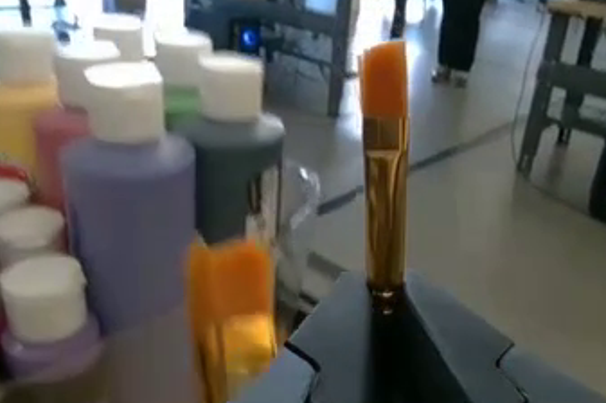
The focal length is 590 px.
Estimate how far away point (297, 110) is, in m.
3.473
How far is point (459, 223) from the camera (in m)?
2.382
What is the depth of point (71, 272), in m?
0.211
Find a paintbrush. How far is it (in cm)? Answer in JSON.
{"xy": [383, 60], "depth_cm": 9.6}
